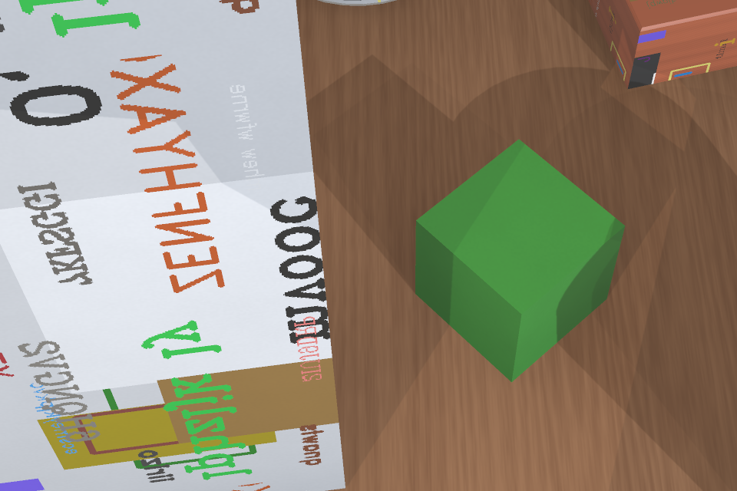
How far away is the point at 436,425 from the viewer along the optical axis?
373mm

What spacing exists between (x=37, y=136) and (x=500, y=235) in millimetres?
165

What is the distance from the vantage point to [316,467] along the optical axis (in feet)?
1.145

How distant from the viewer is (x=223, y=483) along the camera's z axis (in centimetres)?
35.0

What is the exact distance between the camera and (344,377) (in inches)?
15.02

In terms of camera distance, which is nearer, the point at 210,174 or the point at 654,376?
the point at 210,174

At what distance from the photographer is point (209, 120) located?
22.3cm

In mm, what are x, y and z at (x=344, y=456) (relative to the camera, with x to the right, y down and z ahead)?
(-7, 57, 369)

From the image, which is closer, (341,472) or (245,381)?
(245,381)

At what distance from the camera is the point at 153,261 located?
0.256 m

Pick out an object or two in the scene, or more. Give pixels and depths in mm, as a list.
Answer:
- cube (515, 258): 355 mm

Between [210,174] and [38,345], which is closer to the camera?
[210,174]

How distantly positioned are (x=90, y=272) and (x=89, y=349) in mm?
30

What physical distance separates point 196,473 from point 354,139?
12.9 centimetres

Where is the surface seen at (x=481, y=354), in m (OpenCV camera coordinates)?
(0.032, 0.031, 0.384)

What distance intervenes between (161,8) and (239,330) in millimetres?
99

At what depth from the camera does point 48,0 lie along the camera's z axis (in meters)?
0.195

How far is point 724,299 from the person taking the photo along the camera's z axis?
1.285 ft
